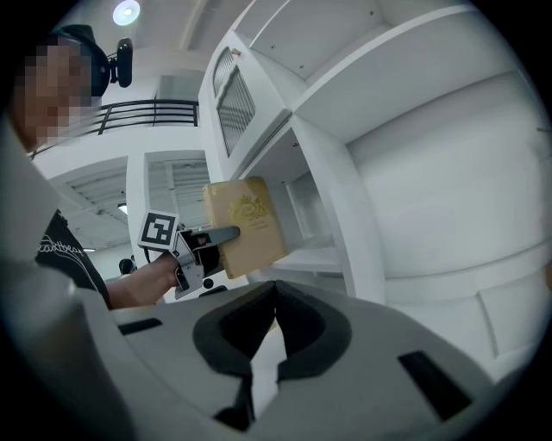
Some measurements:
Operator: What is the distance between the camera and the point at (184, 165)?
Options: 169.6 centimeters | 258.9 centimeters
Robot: 169.6 centimeters
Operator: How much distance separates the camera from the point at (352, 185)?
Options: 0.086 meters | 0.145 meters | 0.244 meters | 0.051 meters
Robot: 0.244 meters
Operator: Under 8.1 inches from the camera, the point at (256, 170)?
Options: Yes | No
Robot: No
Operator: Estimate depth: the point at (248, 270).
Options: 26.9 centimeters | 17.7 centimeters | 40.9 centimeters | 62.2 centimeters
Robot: 26.9 centimeters
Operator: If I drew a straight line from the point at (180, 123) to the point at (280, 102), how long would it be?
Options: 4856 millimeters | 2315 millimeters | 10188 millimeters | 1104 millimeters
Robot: 2315 millimeters
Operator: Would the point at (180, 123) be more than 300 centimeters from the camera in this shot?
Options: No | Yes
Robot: No
